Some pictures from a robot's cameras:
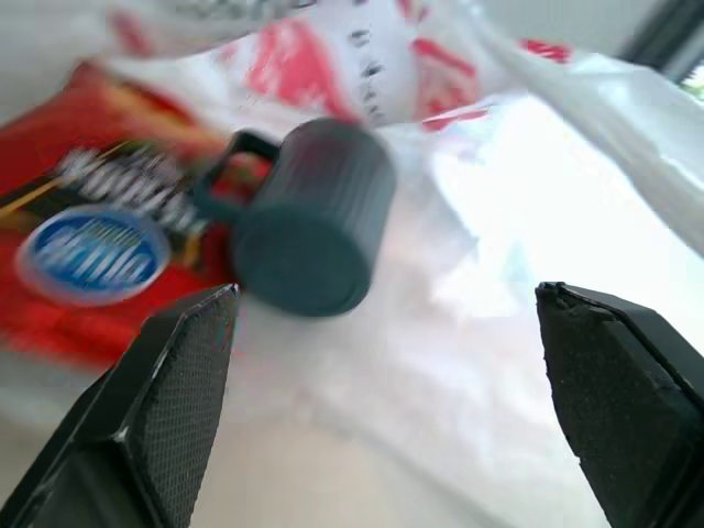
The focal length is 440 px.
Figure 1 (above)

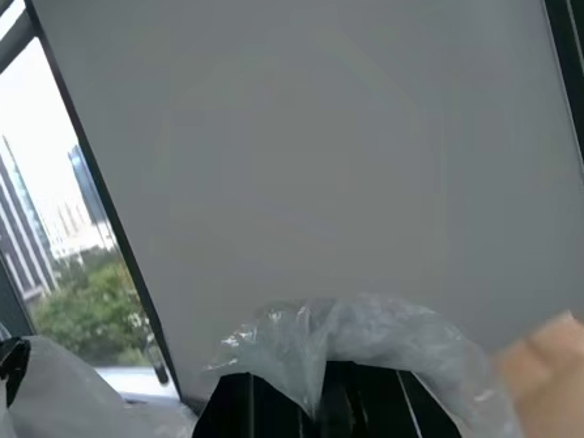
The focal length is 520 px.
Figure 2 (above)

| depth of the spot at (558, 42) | 741 mm |
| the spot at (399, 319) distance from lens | 87 mm |
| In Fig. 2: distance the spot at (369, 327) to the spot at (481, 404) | 24 mm |
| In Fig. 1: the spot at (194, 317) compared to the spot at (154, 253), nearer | The spot at (194, 317) |
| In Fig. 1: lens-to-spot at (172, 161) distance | 207 mm |
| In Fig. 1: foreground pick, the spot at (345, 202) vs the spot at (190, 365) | The spot at (190, 365) |
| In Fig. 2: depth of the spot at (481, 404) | 87 mm |
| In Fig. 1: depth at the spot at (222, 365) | 92 mm |
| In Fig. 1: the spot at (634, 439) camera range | 66 mm |
